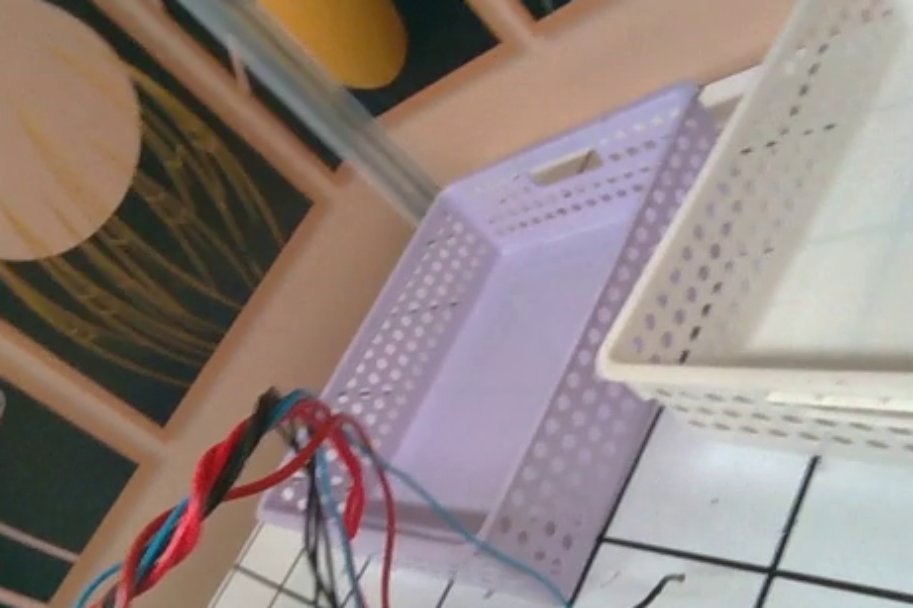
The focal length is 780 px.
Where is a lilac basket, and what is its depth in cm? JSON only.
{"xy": [470, 379], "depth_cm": 62.4}
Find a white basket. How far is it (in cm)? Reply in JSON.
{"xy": [816, 304], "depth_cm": 41.0}
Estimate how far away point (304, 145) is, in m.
0.873
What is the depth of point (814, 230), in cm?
44.0
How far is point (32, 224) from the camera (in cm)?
72.8
